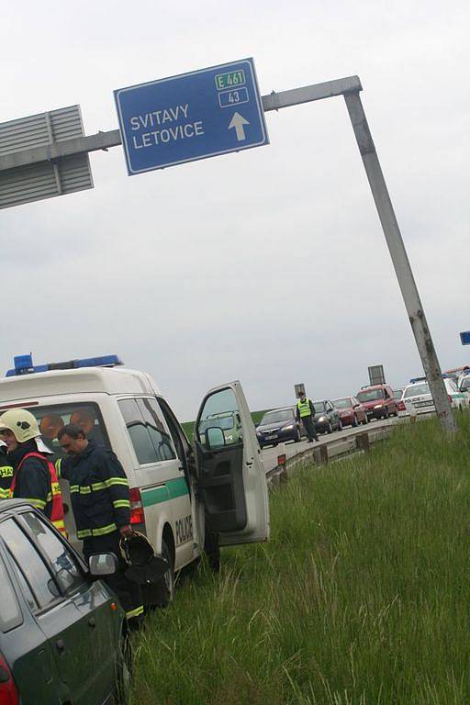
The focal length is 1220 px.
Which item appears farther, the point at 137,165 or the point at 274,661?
the point at 137,165

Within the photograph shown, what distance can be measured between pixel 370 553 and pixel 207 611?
2231 mm

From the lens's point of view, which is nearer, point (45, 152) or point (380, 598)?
point (380, 598)

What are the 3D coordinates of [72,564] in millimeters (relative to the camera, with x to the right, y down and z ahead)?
(-784, 1018, 5867)

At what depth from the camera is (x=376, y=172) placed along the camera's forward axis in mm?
19875

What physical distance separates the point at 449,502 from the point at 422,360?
25.1 ft

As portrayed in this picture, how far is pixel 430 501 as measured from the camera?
12367mm

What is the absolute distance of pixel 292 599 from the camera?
7.65 m

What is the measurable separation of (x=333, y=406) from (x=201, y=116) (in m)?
32.0

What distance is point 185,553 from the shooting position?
10062 millimetres

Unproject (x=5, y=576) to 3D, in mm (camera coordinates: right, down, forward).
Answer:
(-826, 810, 4402)

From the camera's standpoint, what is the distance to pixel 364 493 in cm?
1350

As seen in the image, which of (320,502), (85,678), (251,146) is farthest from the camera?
(251,146)

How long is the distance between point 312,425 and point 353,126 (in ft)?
63.2

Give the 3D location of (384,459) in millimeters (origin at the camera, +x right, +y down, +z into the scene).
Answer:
(2235, 1602, 18281)

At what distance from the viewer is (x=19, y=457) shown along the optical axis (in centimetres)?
830

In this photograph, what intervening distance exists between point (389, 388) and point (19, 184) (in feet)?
125

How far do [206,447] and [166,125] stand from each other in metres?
9.27

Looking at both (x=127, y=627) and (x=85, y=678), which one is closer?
(x=85, y=678)

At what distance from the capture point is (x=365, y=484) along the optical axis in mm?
14258

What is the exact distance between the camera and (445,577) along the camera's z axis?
8.37 metres

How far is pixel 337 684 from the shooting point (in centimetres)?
611

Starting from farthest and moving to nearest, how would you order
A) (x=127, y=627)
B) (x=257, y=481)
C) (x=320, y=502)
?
(x=320, y=502), (x=257, y=481), (x=127, y=627)
